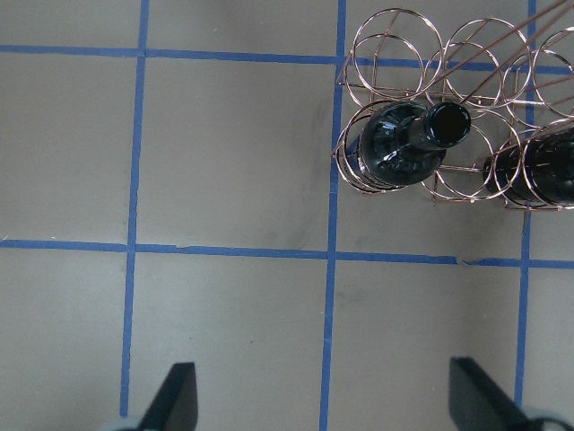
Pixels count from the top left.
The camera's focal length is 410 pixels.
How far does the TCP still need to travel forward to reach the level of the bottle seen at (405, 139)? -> The bottle seen at (405, 139) is 15.6 centimetres ahead.
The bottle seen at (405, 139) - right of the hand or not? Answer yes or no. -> yes
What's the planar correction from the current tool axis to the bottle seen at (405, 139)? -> You'd move 7.4 centimetres to the right and 10.1 centimetres up.
